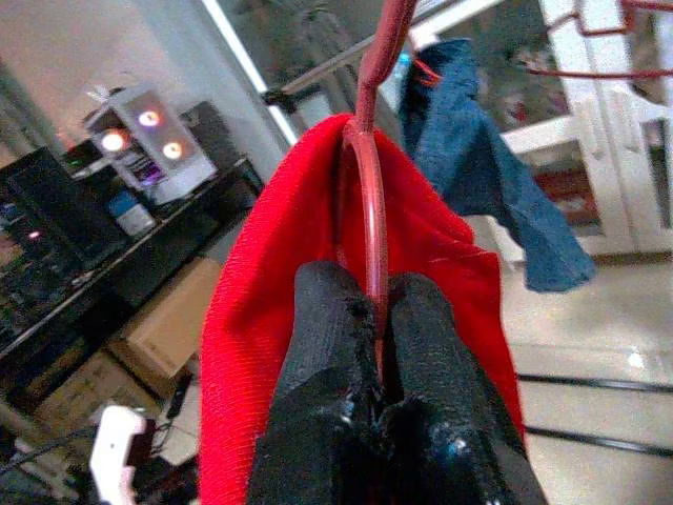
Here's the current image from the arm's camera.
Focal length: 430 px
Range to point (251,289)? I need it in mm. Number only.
98
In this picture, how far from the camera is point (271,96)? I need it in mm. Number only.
749
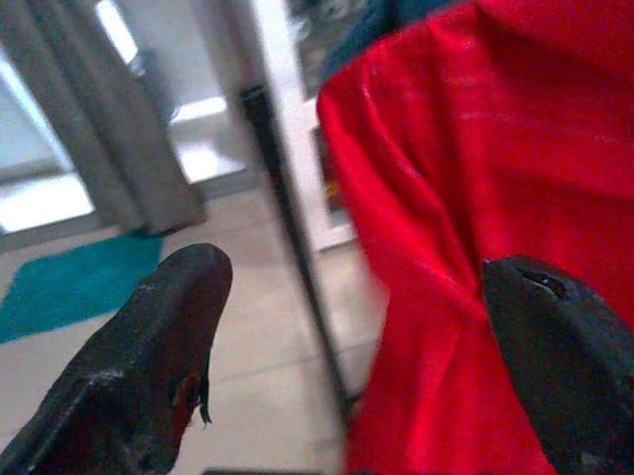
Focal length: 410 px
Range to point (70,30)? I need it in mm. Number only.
837
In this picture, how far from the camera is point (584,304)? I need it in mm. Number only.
71
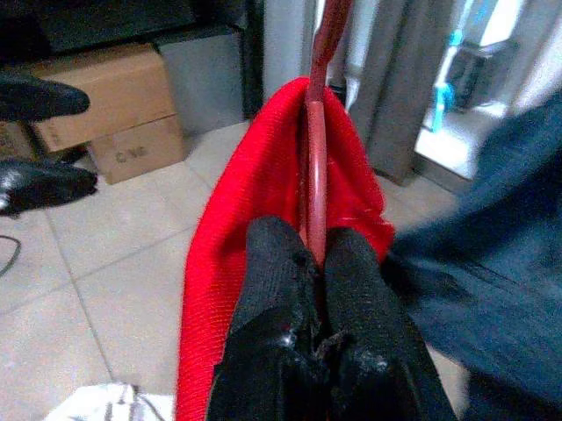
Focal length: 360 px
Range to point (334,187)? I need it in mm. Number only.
132
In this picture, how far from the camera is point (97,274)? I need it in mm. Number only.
1018
